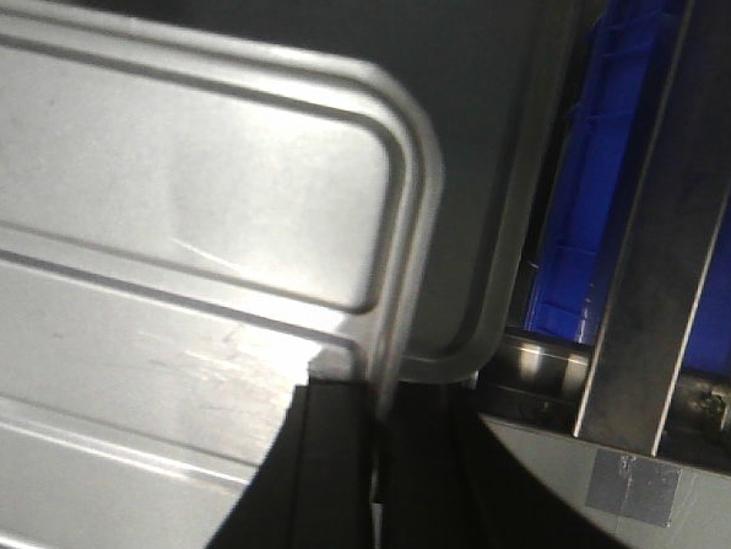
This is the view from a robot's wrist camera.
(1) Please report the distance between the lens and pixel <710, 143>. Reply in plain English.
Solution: Depth: 10.9 inches.
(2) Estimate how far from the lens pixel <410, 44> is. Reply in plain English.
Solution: The camera is 12.0 inches from pixel <410, 44>.
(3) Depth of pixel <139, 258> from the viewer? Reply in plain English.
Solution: It's roughly 5.1 inches from the lens.
